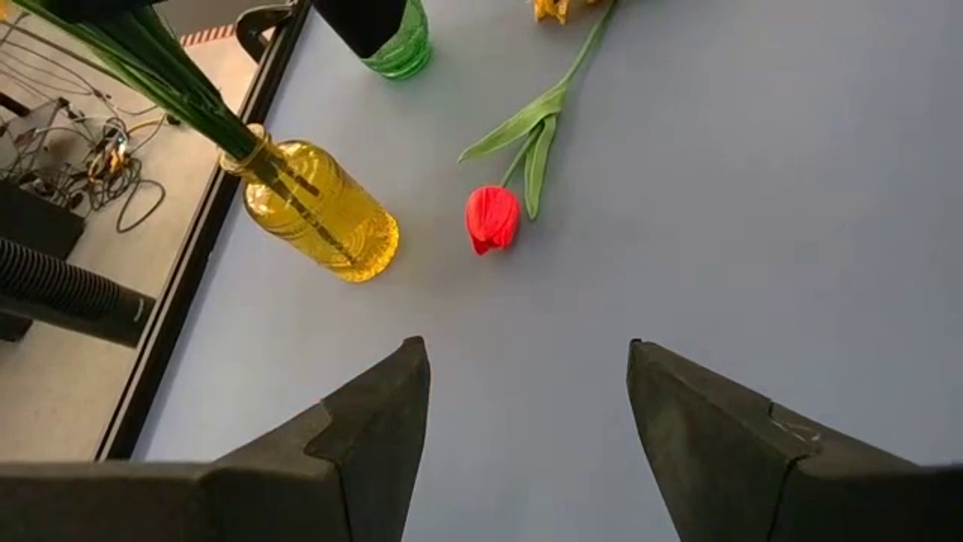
Let's figure out how wide the red tulip is. I need it in inches. Digits only.
Answer: 1.3
open gripper how much for the yellow vase in inches? Digits only.
Answer: 2.3
How far is the red tulip seen at (492, 213) from the yellow vase seen at (309, 204) in inches? Digits only.
Answer: 4.5
Tell me the distance from the viewpoint to the red tulip. I need it in inches. Digits only.
Answer: 12.3
